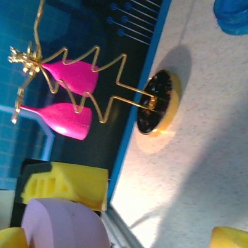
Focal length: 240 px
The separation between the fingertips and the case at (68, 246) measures 21 millimeters.
